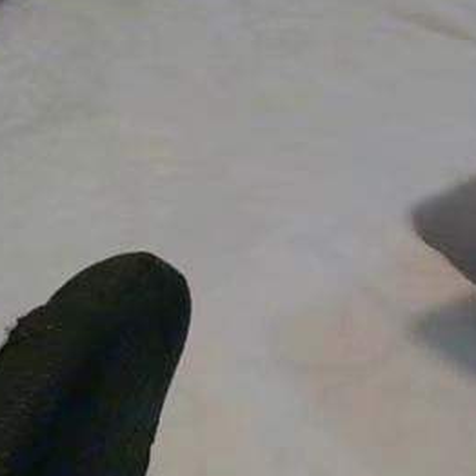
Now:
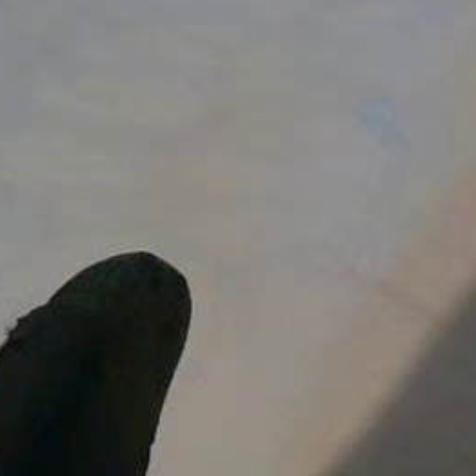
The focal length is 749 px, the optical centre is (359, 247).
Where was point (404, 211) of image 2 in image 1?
out of view
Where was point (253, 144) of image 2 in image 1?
[401, 114]
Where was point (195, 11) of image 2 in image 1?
[371, 45]
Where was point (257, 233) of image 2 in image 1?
[397, 152]
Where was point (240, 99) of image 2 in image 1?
[396, 92]
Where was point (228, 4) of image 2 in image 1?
[395, 47]
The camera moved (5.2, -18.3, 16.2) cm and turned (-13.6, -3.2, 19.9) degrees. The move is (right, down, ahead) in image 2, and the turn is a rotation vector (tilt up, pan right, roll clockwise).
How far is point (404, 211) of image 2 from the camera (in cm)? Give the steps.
In image 1: out of view, so can't triangulate
Estimated depth ~ 29.4 cm
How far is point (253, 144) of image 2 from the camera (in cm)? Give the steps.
In image 1: (401, 114)
Lens distortion: small
Without the rotation = (401, 114) rotated by (13.6, 3.2, -19.9) degrees = (363, -93)
Parallax in y = -93 - 144 = -237 px
Pixels from centre = -93 - 247 = -340 px
Depth = (focal length * move down - pixels from centre * move ahead) / parallax = (749 * (-18.3) - (-340) * 16.2) / (-237) = (-13706.7 - (-5508)) / (-237) = -8198.7 / (-237) = 34.6 cm
